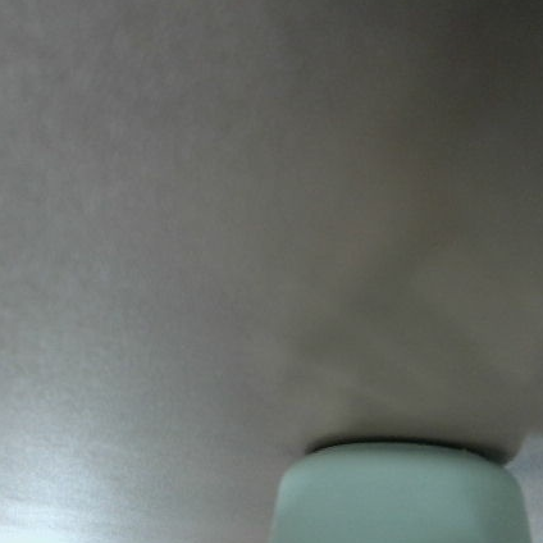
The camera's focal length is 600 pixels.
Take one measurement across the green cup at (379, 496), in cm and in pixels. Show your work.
Real size ≈ 5.7 cm
Endpoints: (277, 496), (523, 496)
Size in the image = 523 - 277 = 246 px
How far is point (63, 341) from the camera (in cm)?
9.7
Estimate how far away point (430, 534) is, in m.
0.120
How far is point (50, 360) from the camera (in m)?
0.104
